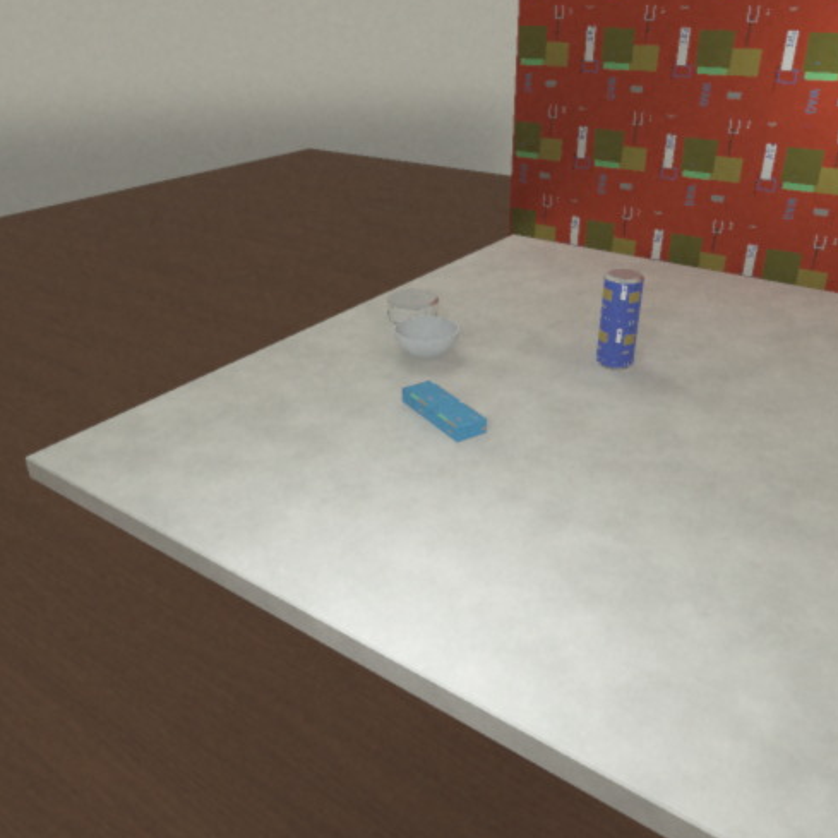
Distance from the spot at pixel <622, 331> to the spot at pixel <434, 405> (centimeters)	30
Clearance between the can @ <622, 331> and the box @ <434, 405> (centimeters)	25
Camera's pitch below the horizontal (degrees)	29
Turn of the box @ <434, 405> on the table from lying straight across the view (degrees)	58
